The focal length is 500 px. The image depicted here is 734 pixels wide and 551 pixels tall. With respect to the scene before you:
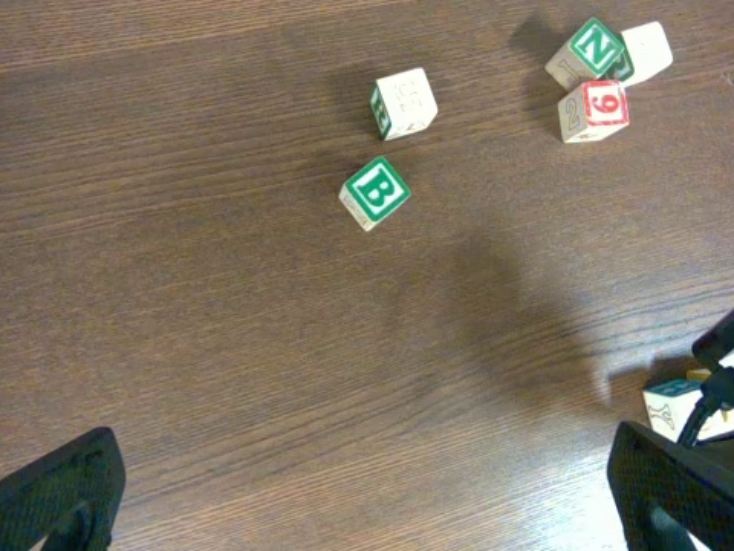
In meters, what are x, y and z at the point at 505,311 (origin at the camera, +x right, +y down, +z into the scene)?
(0.092, 0.024, 0.329)

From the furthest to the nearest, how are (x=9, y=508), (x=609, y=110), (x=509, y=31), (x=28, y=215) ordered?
1. (x=509, y=31)
2. (x=609, y=110)
3. (x=28, y=215)
4. (x=9, y=508)

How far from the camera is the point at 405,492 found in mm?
309

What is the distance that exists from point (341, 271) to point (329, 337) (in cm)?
4.2

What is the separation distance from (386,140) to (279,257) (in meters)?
0.102

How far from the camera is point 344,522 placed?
30.2 cm

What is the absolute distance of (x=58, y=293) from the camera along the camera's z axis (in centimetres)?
29.0

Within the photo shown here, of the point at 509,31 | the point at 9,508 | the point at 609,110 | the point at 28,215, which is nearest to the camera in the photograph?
the point at 9,508

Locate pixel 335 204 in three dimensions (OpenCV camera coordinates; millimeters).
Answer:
(-20, -45, 318)

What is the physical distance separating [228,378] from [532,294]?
8.01 inches

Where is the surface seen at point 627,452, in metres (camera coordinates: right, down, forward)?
(0.047, 0.032, 0.088)

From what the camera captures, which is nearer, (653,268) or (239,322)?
(239,322)

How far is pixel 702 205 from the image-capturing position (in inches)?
14.06

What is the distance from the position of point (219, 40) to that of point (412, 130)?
136 mm

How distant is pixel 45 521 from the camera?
0.073m

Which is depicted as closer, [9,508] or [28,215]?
[9,508]

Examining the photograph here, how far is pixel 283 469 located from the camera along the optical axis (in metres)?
0.300

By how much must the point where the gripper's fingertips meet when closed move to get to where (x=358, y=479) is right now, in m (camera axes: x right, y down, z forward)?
(-0.005, 0.092, 0.210)

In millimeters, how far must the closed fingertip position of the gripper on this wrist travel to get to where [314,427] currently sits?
220

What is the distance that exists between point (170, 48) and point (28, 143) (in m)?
0.103

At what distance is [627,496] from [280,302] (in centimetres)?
24.3

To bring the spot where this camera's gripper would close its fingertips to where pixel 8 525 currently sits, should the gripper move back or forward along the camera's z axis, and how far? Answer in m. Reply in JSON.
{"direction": "back", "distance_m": 0.029}

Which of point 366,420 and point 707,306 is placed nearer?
point 366,420

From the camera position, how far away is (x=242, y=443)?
0.976ft

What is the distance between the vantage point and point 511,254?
1.091 feet

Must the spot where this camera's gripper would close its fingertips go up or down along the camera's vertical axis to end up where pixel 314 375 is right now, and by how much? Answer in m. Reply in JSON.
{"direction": "down", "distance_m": 0.028}

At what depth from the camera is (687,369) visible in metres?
0.344
